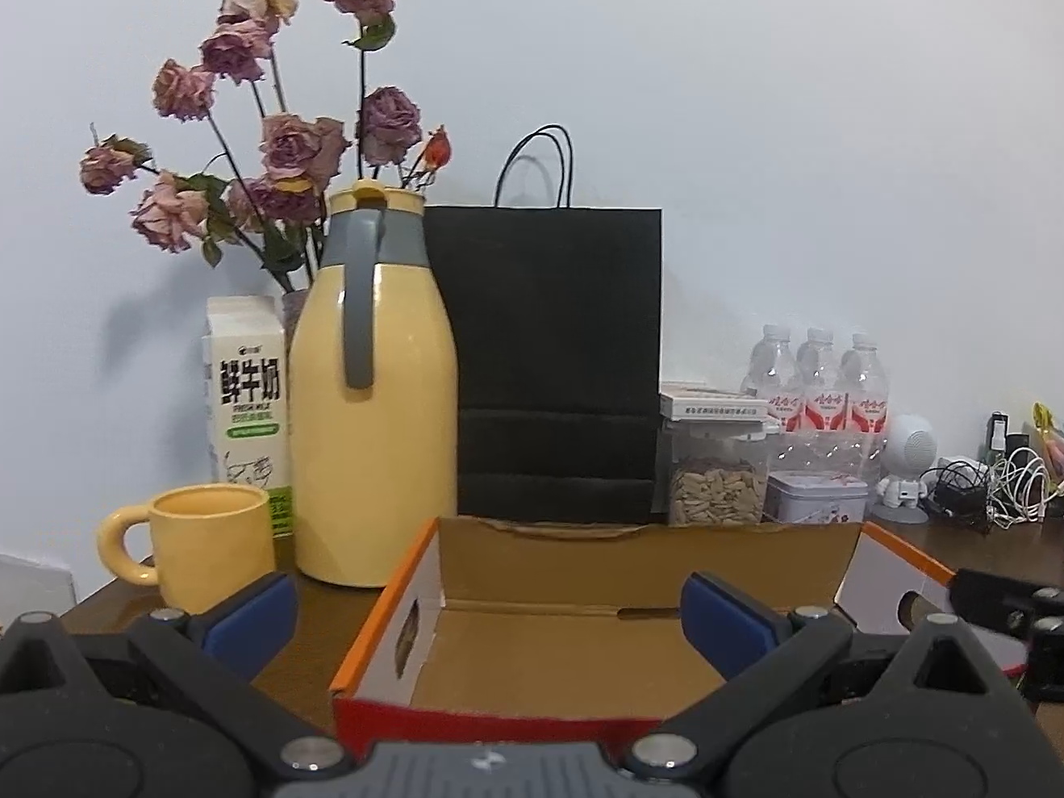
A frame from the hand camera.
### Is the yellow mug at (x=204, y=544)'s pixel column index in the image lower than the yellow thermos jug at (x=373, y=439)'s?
Yes.

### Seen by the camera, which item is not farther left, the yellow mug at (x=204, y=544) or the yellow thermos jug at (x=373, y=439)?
The yellow thermos jug.

